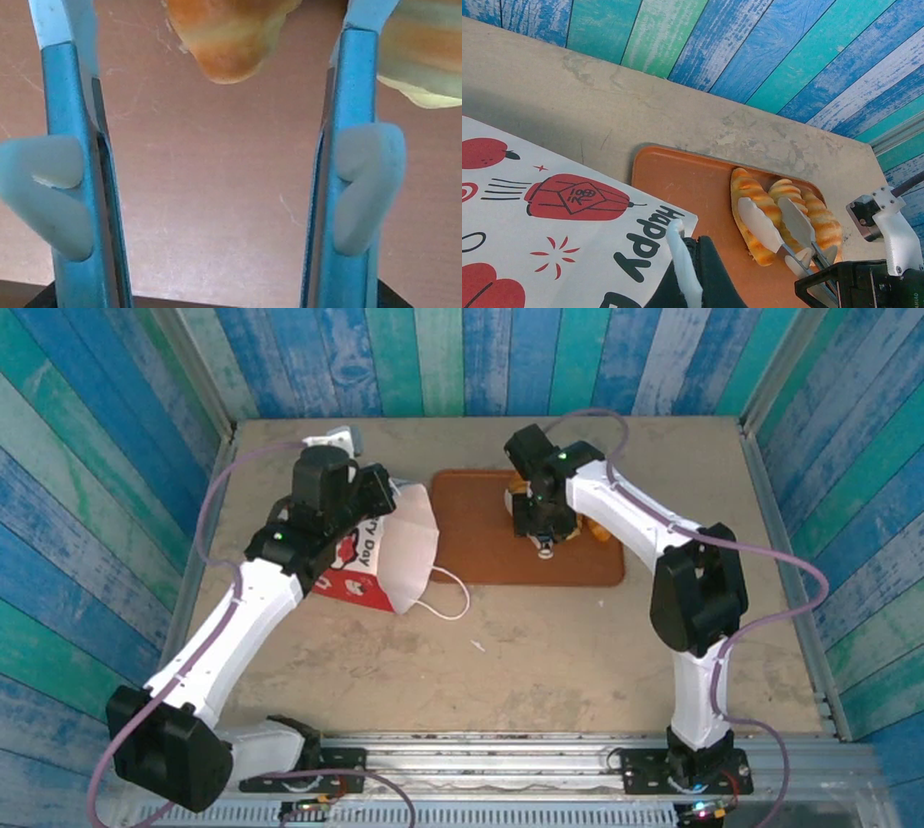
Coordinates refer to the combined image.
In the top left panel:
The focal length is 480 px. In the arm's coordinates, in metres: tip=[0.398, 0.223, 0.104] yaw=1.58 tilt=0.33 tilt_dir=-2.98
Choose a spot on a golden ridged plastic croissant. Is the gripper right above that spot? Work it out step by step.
Golden ridged plastic croissant: at (220, 0)
Going straight down, the gripper lands at: (228, 179)
Error right in the picture ≈ 0.000 m
Error up in the picture ≈ 0.062 m
Picture right, in the arm's axes = (cos(yaw), sin(yaw)) = (cos(1.58), sin(1.58)) = (-0.009, 1.000)
Picture up, in the arm's axes = (-sin(yaw), cos(yaw)) = (-1.000, -0.009)
Move = error right · picture right + error up · picture up = 0.000 · (-0.009, 1.000) + 0.062 · (-1.000, -0.009) = (-0.062, -0.001) m
Target = tip + move = (0.398, 0.223) + (-0.062, -0.001) = (0.336, 0.222) m
Length of the move = √((-0.062)² + (-0.001)²) = 0.062 m
Lined up (within 0.02 m)? 0.062 ≥ 0.02, so no
